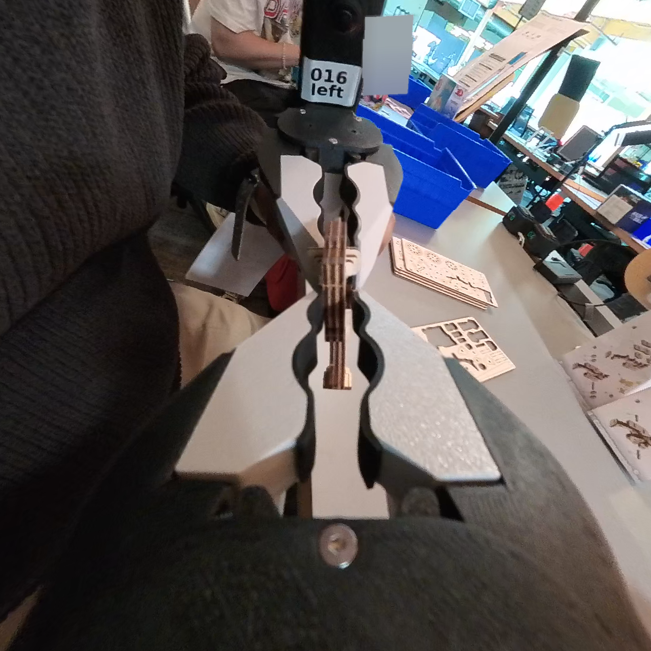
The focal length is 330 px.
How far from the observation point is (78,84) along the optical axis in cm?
13.4

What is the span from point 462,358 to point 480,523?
14.50 inches

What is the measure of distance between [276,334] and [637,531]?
1.451 ft

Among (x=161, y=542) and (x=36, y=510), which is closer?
(x=161, y=542)

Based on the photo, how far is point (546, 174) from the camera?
2.24 m

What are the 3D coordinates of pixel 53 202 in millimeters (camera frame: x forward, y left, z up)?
(131, 105, 48)

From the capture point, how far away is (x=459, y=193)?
0.58m

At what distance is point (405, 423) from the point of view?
7.4 centimetres

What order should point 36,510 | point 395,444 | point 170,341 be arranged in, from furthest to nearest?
point 170,341 → point 36,510 → point 395,444

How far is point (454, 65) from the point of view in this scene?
440.5 centimetres

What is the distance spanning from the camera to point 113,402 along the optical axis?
0.725ft

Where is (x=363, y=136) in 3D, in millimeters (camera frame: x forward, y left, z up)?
(221, -27, 131)

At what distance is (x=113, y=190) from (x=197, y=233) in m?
1.43

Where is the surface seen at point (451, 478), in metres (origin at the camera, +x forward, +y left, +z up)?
(0.063, -0.025, -0.030)

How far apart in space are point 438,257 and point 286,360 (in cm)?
50.3

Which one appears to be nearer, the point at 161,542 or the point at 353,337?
the point at 161,542

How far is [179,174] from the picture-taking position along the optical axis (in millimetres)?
334

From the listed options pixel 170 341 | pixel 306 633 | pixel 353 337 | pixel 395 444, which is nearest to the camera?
pixel 306 633

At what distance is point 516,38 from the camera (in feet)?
3.75

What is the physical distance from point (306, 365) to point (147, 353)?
0.20 metres

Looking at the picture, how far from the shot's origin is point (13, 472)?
172mm

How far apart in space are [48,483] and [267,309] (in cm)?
111.7

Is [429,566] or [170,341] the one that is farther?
[170,341]
